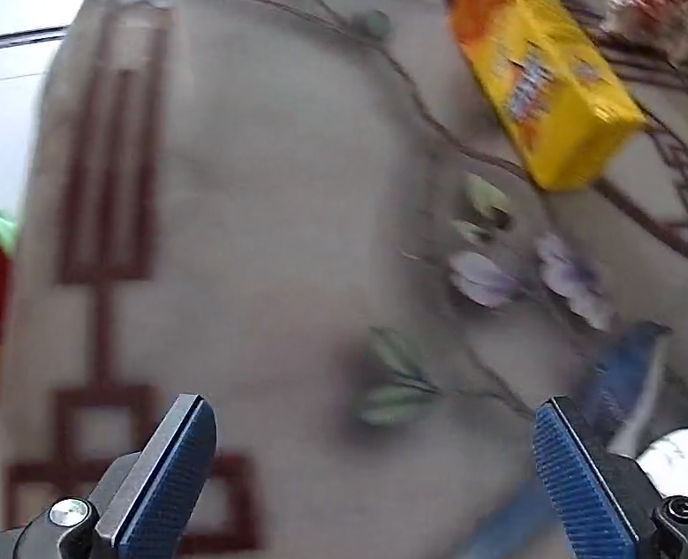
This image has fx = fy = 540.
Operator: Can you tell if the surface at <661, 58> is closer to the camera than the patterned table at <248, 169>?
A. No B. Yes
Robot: A
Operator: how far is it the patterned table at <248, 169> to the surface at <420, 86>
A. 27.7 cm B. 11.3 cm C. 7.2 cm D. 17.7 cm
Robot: B
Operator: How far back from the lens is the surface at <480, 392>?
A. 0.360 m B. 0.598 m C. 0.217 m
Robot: C
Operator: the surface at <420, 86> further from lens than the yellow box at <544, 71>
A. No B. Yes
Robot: B
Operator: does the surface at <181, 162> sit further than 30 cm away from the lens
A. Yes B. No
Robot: B
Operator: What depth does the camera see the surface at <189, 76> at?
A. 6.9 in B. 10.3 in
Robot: B
